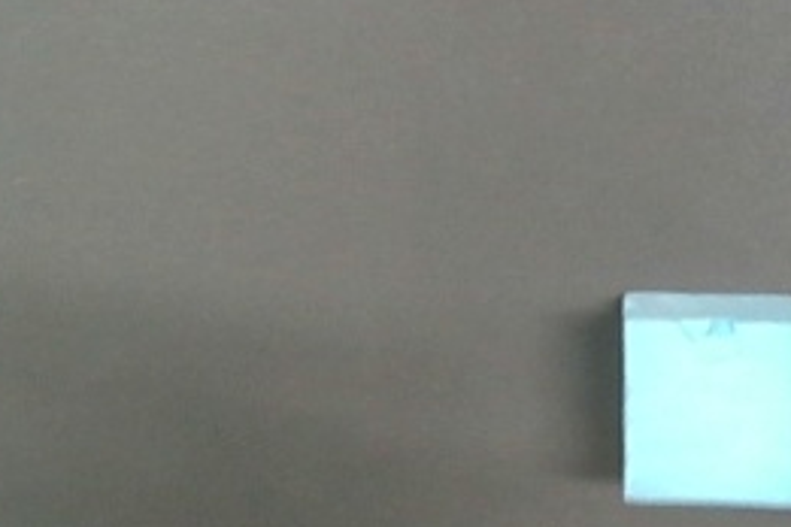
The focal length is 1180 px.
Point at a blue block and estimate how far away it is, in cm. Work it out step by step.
Location: (722, 401)
Endpoints: (717, 505), (722, 296)
Apparent span = sqrt((722 - 717)^2 + (505 - 296)^2) = 209 px
True span ≈ 7.1 cm
Distance = focal length * true span / apparent span = 1180 * 7.1 / 209 = 40.1 cm
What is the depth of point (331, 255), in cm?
43.8
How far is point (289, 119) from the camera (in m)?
0.43
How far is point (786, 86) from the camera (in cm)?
41.3
